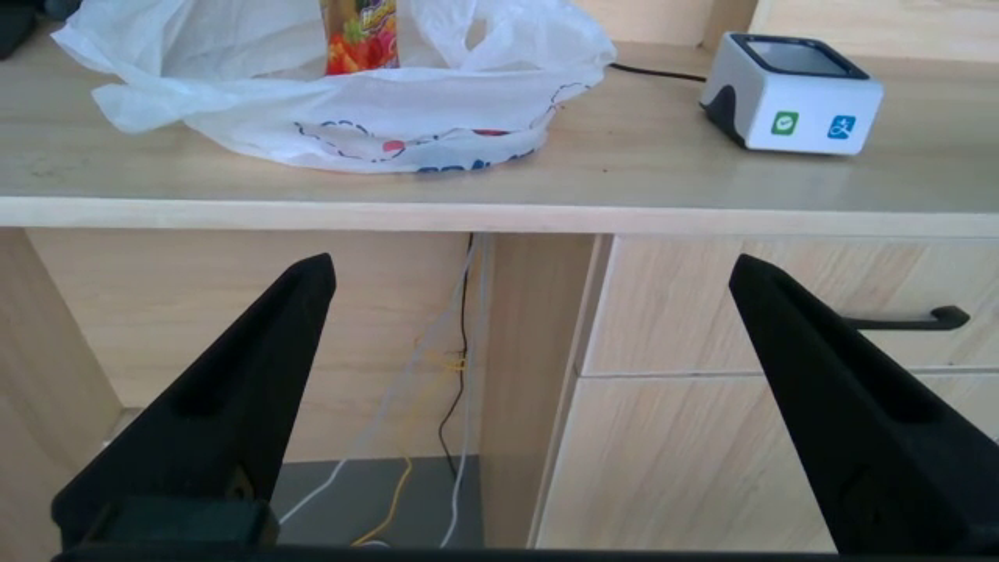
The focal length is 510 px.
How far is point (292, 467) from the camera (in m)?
1.141
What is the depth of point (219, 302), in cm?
89.4
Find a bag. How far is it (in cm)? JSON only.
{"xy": [216, 61], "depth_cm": 35.5}
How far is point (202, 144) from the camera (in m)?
0.340
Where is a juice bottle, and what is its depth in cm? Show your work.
Pixel: (369, 44)
Endpoints: (328, 37), (395, 34)
Size in the image = √((395 − 328)² + (37 − 34)²) = 67 px
Real size ≈ 5.0 cm
Depth = focal length × real size / size in the image = 510 × 5.0 / 67 = 38.1 cm
